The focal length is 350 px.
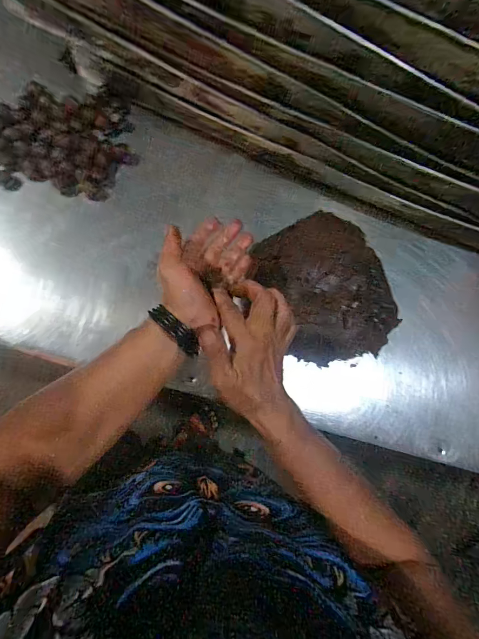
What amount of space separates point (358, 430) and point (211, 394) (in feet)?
0.977

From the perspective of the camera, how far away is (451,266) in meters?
0.578

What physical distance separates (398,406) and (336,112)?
1.581 feet

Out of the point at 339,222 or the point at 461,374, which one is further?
the point at 461,374

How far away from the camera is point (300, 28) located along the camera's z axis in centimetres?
51.5

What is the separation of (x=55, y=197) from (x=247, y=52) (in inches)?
14.36

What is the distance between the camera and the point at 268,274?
50.3 cm

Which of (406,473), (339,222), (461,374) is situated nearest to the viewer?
(406,473)

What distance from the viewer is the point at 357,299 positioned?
0.528 metres

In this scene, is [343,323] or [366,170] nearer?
[343,323]

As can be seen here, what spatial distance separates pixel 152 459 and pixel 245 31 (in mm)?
597

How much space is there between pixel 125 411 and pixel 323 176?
51.9cm

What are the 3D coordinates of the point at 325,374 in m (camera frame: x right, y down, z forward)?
(0.131, 0.084, 0.540)

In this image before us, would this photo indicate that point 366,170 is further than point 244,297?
Yes

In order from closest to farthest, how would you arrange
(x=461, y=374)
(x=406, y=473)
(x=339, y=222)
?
(x=406, y=473) < (x=339, y=222) < (x=461, y=374)

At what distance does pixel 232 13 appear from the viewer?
504 mm

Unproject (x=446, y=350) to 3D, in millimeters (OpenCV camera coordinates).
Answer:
(332, 49, 568)

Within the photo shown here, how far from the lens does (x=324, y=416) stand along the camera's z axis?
1.734 ft

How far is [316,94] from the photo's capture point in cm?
56.6

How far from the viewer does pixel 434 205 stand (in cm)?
57.7

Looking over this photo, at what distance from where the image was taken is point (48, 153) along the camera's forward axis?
0.521 m

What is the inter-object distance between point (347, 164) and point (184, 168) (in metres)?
0.279

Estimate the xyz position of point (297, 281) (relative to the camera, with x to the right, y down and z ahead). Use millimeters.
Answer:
(83, -55, 507)
